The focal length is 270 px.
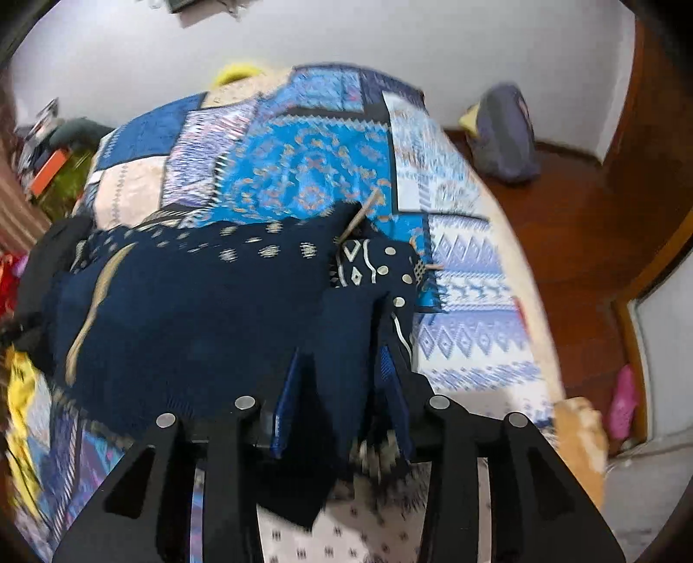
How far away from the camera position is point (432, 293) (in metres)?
0.239

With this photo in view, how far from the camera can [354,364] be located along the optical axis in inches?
4.89

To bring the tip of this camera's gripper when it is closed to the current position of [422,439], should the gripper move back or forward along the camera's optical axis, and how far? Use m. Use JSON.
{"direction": "back", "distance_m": 0.066}

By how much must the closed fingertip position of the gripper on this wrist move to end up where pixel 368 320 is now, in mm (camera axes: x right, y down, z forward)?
(15, -19, 12)

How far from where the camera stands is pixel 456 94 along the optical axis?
36.24 inches

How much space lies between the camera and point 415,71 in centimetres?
85.1

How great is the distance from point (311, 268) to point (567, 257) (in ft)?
3.448

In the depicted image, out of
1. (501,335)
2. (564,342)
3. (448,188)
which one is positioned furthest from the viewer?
(564,342)

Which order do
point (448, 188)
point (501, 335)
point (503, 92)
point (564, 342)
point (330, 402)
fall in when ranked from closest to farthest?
point (330, 402) < point (501, 335) < point (448, 188) < point (564, 342) < point (503, 92)

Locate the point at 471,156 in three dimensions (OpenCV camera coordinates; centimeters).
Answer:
(61.4, -60.3, 102.3)

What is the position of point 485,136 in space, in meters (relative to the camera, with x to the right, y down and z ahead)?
(0.621, -0.635, 0.872)

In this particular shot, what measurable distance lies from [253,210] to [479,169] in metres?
1.071

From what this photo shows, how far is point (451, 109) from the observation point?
1.001m

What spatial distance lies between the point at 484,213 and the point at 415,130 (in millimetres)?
158

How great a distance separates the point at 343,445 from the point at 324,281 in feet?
0.340

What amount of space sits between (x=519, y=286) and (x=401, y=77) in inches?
44.48

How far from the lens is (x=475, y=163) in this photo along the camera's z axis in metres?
0.976

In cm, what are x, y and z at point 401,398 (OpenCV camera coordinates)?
(2.0, 3.6, 7.8)

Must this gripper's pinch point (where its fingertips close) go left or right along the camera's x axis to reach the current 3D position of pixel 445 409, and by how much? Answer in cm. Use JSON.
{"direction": "right", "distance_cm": 3.0}

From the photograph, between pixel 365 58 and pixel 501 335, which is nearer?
pixel 501 335

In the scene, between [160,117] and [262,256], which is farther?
[160,117]

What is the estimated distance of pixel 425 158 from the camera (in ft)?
1.010

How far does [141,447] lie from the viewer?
0.048m

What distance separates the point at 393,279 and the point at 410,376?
10.6 centimetres

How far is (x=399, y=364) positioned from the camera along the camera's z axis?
3.74 inches

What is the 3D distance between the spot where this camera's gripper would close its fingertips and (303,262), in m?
0.077

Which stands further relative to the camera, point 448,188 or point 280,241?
point 448,188
